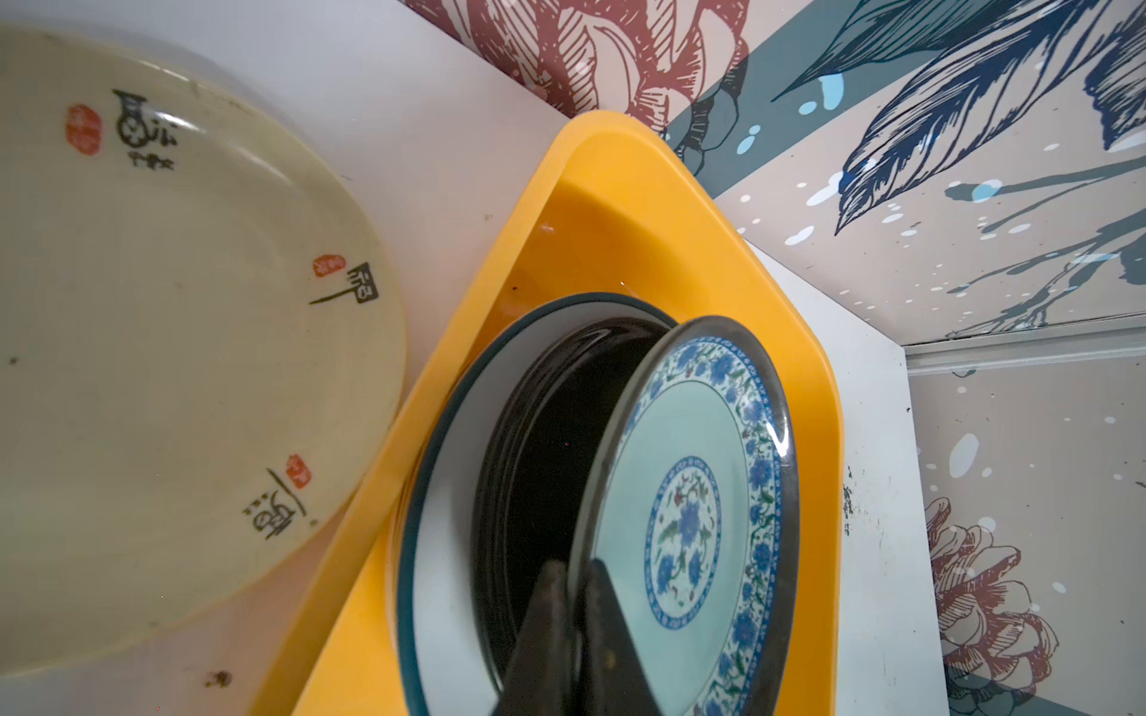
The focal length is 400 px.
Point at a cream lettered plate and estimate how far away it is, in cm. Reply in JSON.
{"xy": [173, 346], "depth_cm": 12.4}
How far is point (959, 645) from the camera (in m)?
0.58
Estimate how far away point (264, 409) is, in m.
0.14
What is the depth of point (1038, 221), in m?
0.36
